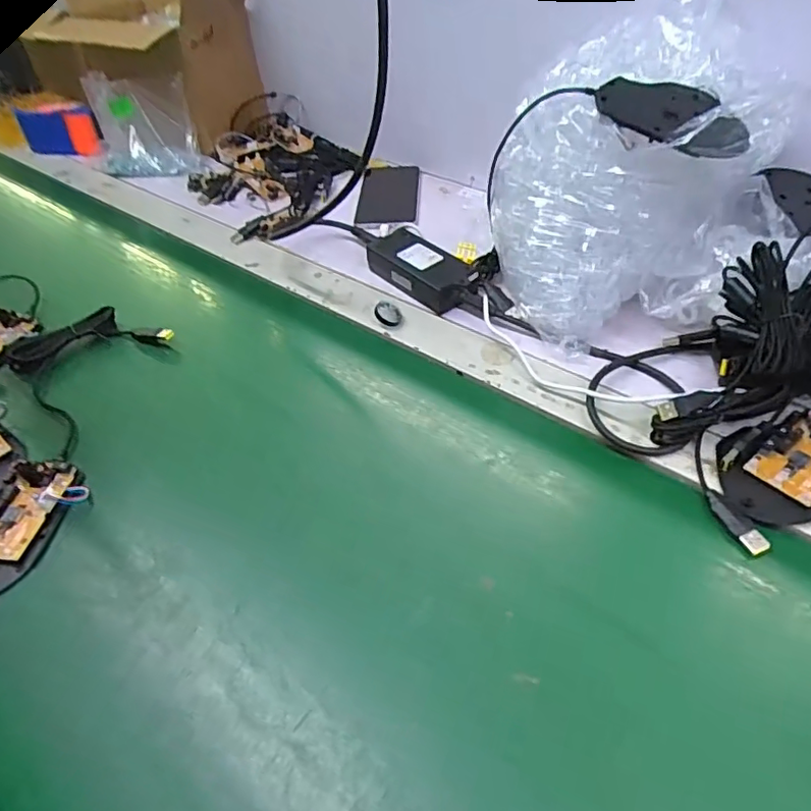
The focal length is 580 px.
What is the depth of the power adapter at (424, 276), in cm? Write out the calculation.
Endpoints: (370, 241), (462, 302)
Real size ~ 11.0 cm
Apparent size = sqrt((462 - 370)**2 + (302 - 241)**2) = 110 px
Distance from the camera = focal length * real size / apparent size = 580 * 11.0 / 110 = 58.0 cm
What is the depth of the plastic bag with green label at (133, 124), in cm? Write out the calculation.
Endpoints: (81, 78), (198, 168)
Real size ~ 19.8 cm
Apparent size = sqrt((198 - 81)**2 + (168 - 78)**2) = 148 px
Distance from the camera = focal length * real size / apparent size = 580 * 19.8 / 148 = 77.6 cm
